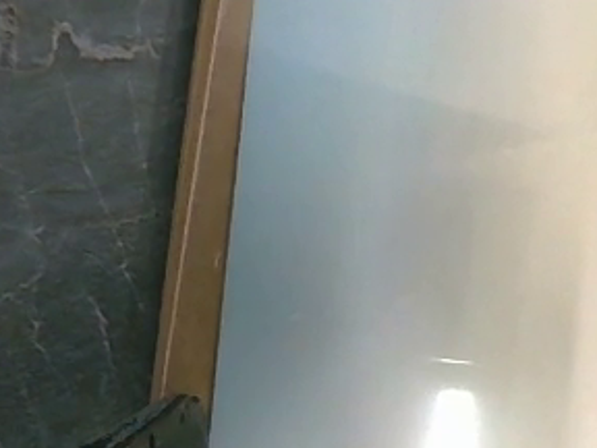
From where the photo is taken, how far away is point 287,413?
166 millimetres

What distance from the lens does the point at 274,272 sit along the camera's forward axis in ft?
0.545

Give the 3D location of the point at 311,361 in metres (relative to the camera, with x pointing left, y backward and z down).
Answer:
(-0.003, -0.168, 0.026)

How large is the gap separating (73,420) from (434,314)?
70mm

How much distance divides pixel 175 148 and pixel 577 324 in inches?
3.80

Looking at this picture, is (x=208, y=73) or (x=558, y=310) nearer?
(x=208, y=73)

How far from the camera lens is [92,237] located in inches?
6.17

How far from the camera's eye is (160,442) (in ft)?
0.427

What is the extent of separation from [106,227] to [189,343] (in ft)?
0.078

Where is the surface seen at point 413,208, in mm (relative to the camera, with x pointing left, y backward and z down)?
(-23, -179, -3)

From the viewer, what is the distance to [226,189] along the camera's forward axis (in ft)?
0.538

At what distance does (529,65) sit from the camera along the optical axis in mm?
192

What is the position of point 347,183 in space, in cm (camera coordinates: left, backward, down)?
(-1.0, -17.3, -0.8)

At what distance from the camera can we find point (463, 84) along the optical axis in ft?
0.606

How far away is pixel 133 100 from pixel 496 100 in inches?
2.92

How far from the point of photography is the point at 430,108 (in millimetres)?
181

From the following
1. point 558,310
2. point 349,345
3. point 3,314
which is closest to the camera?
point 3,314

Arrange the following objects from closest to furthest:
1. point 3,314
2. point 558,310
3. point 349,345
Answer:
point 3,314 < point 349,345 < point 558,310

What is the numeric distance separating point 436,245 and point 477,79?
0.036m

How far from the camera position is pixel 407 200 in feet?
0.584

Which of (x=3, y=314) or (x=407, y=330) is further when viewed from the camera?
(x=407, y=330)
